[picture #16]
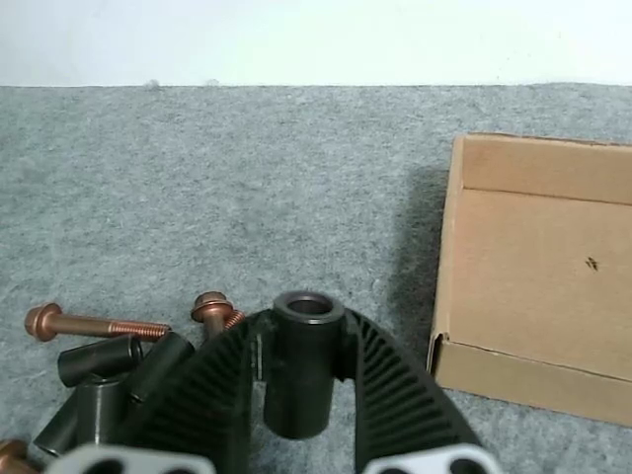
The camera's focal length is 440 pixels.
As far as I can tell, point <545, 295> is 23.3 centimetres from the camera.
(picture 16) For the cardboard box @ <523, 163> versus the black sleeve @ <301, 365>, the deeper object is the cardboard box.
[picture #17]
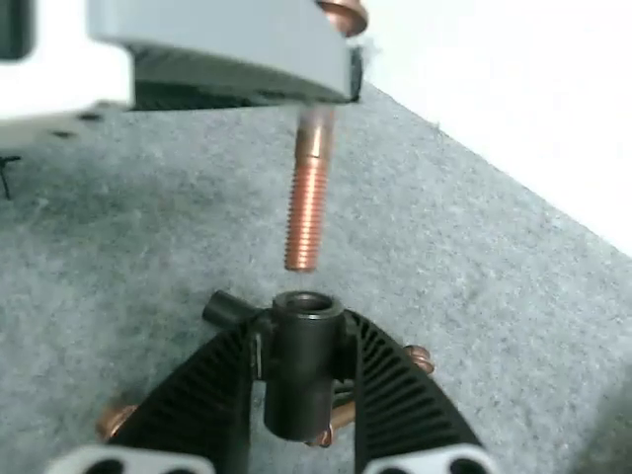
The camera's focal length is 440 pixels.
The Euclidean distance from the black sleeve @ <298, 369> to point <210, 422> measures 3.5 centimetres.
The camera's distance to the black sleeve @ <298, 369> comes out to 11.5 centimetres.
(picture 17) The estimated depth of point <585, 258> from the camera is 38.1 centimetres.
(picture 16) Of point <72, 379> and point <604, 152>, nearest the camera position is point <72, 379>.
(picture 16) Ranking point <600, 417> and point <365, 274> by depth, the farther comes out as point <365, 274>.
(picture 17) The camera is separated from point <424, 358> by 23.0 centimetres.
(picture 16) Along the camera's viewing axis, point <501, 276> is 24.3 centimetres out.
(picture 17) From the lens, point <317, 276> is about 27.6 centimetres away.
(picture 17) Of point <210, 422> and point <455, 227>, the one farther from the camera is point <455, 227>.
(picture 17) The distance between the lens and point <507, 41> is 41.1 centimetres.
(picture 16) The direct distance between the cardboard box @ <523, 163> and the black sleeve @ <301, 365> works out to 21.7 centimetres.
